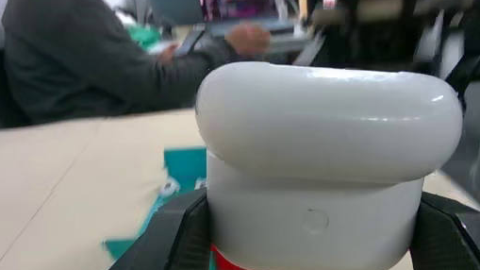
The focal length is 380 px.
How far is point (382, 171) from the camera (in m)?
0.075
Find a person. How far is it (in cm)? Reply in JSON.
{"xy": [77, 39], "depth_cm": 83.0}
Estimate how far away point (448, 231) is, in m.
0.075
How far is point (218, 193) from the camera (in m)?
0.086
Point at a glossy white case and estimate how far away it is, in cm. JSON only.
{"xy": [327, 172], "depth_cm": 7.6}
